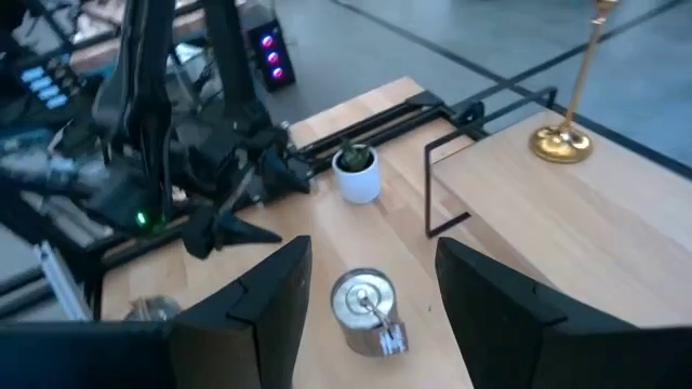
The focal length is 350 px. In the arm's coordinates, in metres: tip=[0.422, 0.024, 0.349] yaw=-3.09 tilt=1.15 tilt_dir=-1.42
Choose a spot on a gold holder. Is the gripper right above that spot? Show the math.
Gold holder: at (560, 145)
Spot straight below the gripper: below the picture
Gap right in the picture ≈ 0.203 m
Gap up in the picture ≈ 0.263 m
Picture right, in the arm's axes = (cos(yaw), sin(yaw)) = (cos(-3.09), sin(-3.09)) = (-0.999, -0.052)
Picture up, in the arm's axes = (-sin(yaw), cos(yaw)) = (0.052, -0.999)
Move = gap right · picture right + gap up · picture up = 0.203 · (-0.999, -0.052) + 0.263 · (0.052, -0.999) = (-0.189, -0.273) m
Target = tip + move = (0.422, 0.024) + (-0.189, -0.273) = (0.233, -0.249) m
Distance to move = √((-0.189)² + (-0.273)²) = 0.332 m
Lined up (within 0.02 m)? 0.332 ≥ 0.02, so no
